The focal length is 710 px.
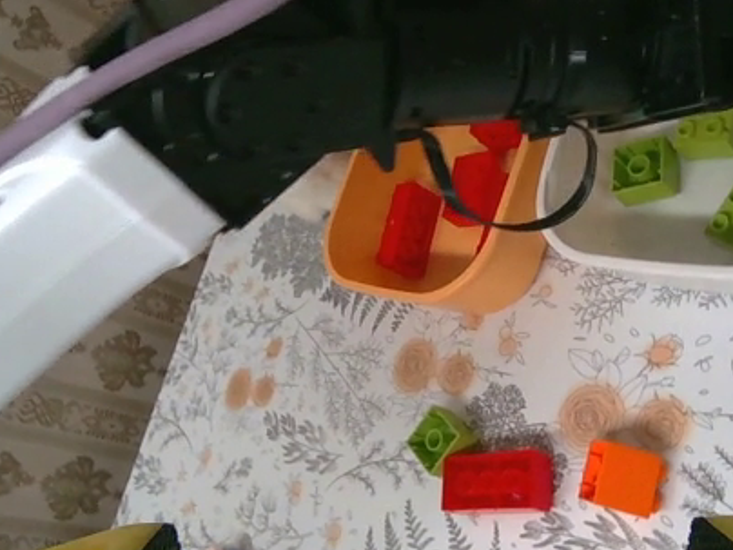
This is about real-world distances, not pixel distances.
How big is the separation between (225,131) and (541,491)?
26.7 cm

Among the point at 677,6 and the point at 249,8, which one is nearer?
the point at 249,8

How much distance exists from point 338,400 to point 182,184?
355 mm

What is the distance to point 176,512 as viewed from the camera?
65.4 cm

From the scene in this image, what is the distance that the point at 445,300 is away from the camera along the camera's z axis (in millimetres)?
416

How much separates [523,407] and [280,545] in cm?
23.2

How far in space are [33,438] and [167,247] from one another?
0.620 metres

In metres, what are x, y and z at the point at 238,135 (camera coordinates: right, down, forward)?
(-0.036, -0.040, 0.208)

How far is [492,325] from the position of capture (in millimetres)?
461

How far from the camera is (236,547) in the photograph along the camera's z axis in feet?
1.879

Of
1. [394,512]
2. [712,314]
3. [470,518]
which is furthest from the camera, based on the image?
[394,512]

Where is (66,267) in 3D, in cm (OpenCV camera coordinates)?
(-8.9, -0.2, 21.8)

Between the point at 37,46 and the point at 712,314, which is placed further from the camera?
the point at 37,46

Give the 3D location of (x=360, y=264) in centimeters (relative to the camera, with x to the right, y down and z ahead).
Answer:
(-0.4, -0.8, 51.5)

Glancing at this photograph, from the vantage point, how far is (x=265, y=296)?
0.675 metres

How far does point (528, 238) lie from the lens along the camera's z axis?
1.399ft

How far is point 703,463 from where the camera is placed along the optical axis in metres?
0.332

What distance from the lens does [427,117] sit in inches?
9.57

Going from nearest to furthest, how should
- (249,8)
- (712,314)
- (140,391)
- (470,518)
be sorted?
(249,8) → (712,314) → (470,518) → (140,391)

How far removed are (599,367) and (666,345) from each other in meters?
0.040

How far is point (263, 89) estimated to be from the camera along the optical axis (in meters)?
0.204

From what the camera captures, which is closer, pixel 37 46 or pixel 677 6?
pixel 677 6

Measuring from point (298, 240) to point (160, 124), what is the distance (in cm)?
46.6
